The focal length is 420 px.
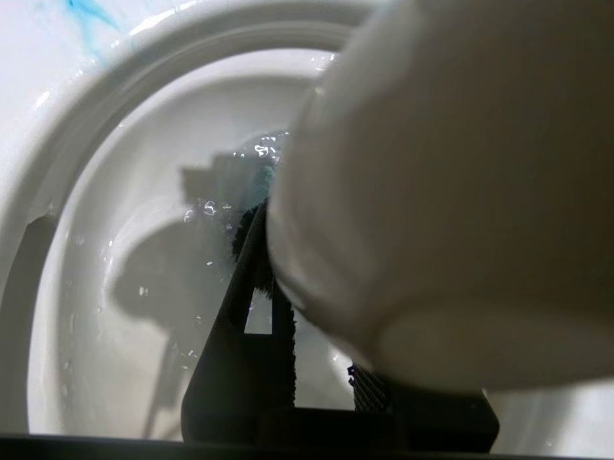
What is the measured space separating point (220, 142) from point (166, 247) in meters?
0.09

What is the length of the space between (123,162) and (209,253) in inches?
4.45

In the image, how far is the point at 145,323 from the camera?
314 millimetres

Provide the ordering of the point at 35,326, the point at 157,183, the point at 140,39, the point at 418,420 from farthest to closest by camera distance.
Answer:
the point at 157,183, the point at 35,326, the point at 140,39, the point at 418,420

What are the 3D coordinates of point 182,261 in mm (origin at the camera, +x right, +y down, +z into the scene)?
(-99, 24, 326)

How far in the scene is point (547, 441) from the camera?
0.23 metres

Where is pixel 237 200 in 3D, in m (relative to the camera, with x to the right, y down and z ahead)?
(-0.058, -0.025, 0.343)

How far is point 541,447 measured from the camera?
23.4cm

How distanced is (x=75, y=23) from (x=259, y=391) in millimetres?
165

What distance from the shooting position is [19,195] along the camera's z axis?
0.17 meters

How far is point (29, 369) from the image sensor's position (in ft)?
0.76

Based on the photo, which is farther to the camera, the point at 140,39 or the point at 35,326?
the point at 35,326

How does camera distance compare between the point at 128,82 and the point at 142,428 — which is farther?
the point at 142,428

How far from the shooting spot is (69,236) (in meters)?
0.24

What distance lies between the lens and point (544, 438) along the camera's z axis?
23.5 cm

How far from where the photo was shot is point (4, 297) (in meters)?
0.19

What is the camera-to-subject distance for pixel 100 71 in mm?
168

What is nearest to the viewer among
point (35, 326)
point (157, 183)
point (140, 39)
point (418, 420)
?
point (418, 420)

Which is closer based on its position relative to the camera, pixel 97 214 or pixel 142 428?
pixel 97 214

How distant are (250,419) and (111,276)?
0.813 ft

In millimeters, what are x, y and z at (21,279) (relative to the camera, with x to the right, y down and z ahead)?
(-147, 25, 206)

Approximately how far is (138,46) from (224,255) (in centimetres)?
19.9

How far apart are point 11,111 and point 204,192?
16.3cm
